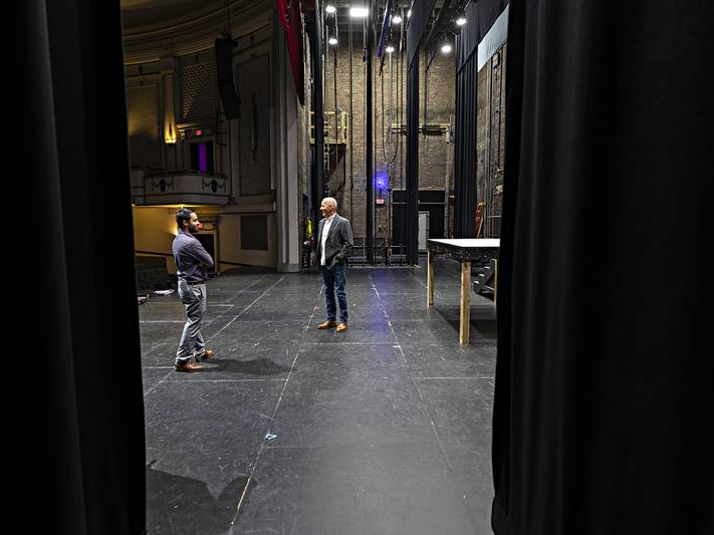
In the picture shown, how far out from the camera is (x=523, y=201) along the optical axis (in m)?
1.38

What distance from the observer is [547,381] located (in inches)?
46.2

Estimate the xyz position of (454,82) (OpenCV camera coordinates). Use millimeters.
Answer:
(4344, -8258, 18994)

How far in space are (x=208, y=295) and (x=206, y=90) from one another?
34.4 feet

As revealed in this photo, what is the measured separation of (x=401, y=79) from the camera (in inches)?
715

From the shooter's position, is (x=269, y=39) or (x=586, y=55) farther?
(x=269, y=39)

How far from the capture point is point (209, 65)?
1571 centimetres

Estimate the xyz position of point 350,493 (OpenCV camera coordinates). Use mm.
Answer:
(-33, 1209, 2264)

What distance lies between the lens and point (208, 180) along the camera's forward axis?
48.6 feet

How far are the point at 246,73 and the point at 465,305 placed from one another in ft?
43.0

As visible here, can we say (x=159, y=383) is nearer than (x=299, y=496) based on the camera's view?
No

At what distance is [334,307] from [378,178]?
13673 millimetres

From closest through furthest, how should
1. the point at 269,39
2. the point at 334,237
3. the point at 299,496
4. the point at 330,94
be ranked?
the point at 299,496 < the point at 334,237 < the point at 269,39 < the point at 330,94

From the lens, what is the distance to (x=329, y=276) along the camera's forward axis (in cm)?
568

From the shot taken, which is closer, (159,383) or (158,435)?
(158,435)

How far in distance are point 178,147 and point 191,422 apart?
16119mm

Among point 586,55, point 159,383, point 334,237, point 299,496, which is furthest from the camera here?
point 334,237

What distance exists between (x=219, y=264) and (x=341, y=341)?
41.7 ft

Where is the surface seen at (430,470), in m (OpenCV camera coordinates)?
(0.43, 1.19, 2.49)

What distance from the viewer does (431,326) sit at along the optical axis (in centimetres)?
603

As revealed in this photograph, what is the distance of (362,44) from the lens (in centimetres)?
1830

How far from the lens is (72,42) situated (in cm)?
116

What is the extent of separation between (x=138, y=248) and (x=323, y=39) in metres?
11.5
